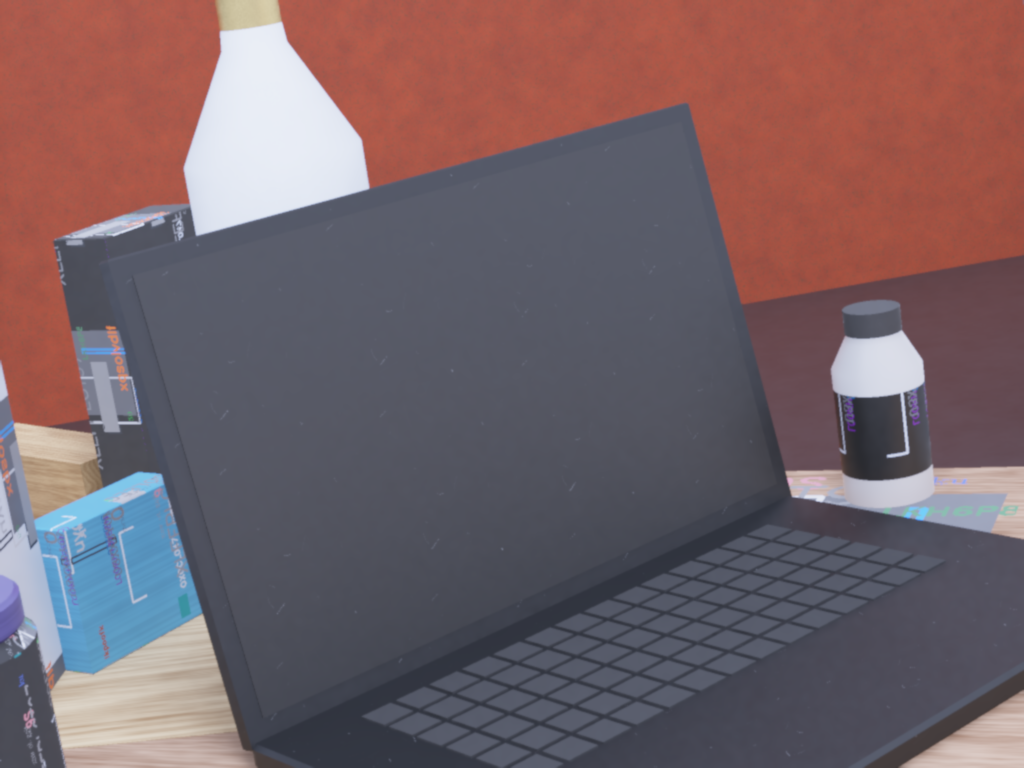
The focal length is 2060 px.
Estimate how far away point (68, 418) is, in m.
4.549
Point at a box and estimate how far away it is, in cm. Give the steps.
Position in the image: (115, 572)
Edges: (90, 494), (136, 650)
Span in pixels = √((136 − 90)² + (650 − 494)²) = 163 px
Physical span ≈ 8.2 cm
Depth = focal length × physical span ÷ span in pixels = 2060 × 8.2 ÷ 163 = 103.6 cm
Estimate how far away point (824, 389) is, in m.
3.948
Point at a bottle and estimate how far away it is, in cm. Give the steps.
Position in the image: (881, 410)
Edges: (870, 301), (890, 506)
Span in pixels = √((890 − 870)² + (506 − 301)²) = 206 px
Physical span ≈ 10.8 cm
Depth = focal length × physical span ÷ span in pixels = 2060 × 10.8 ÷ 206 = 108.0 cm
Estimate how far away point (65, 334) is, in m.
4.505
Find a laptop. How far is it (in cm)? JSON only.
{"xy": [533, 487], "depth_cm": 98.0}
